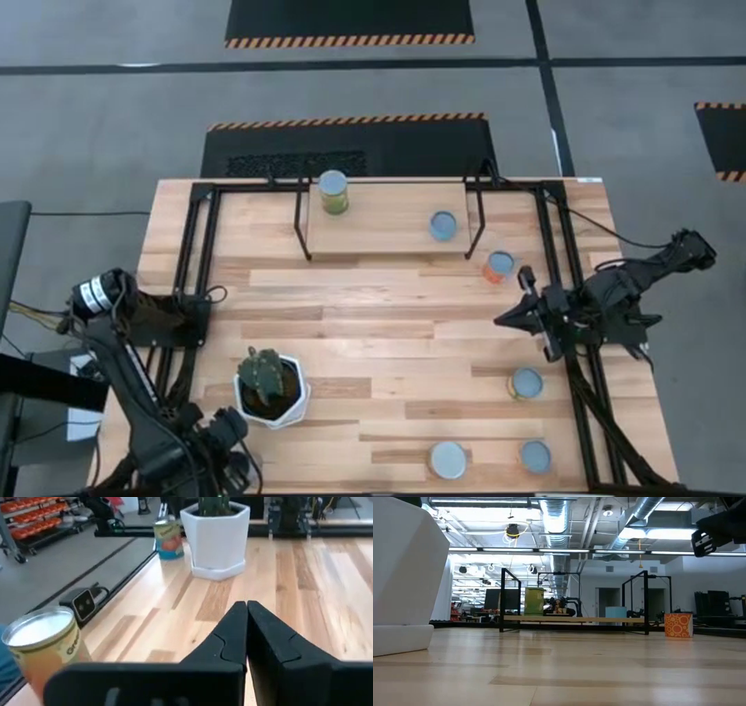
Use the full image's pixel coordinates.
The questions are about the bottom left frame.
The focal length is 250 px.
sideways + vertical offset from gripper axis to the yellow-labelled can near (x=41, y=642)
Options: 19.4cm to the left, 10.3cm down | 19.4cm to the left, 10.3cm up | 19.4cm to the right, 10.3cm down | 19.4cm to the right, 10.3cm up

19.4cm to the left, 10.3cm down

Along the tool's pointing axis, how far past the tip is the yellow-labelled can near (x=41, y=642)?
Options: 5.7cm | 11.6cm

11.6cm

